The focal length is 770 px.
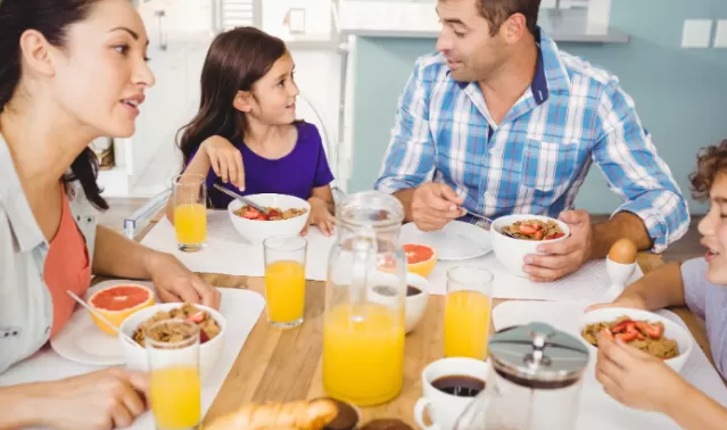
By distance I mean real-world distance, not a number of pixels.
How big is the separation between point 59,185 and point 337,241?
590mm

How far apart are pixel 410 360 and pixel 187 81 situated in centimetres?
421

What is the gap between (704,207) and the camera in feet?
13.2

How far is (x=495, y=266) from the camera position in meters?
1.60

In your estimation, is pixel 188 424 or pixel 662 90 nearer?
pixel 188 424

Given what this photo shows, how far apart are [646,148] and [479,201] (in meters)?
0.45

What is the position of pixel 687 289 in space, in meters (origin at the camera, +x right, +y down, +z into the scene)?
(0.59, 0.14, 1.42)

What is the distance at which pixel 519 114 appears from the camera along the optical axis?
200 cm

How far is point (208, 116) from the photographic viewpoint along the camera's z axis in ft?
7.06

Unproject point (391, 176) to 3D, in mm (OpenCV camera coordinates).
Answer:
(79, -106, 2157)

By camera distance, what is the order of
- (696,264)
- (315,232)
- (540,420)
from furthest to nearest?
(315,232) > (696,264) > (540,420)

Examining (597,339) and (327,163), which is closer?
(597,339)

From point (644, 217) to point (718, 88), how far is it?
2395 millimetres

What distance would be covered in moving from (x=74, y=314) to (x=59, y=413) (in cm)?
36

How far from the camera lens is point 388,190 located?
2111mm

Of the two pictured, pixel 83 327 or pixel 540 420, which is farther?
pixel 83 327

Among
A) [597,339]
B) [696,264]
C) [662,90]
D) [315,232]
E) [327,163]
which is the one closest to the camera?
[597,339]

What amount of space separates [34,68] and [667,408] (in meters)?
1.06

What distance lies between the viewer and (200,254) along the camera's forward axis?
5.35 ft

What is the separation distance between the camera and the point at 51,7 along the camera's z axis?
1.22m

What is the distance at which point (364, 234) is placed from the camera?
42.5 inches

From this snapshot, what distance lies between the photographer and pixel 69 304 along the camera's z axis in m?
1.32

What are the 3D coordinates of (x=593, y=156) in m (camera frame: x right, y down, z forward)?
(0.60, -0.15, 2.03)
